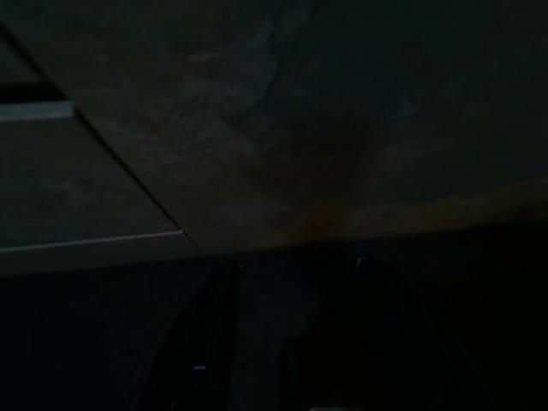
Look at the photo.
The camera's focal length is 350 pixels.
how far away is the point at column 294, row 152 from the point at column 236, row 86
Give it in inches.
2.7 inches
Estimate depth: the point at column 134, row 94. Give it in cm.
11.4 centimetres
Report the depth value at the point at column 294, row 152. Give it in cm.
18.0 centimetres
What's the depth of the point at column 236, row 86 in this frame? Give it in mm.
117 millimetres
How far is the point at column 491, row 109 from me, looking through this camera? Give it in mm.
157 millimetres
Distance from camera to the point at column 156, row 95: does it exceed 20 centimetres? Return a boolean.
false
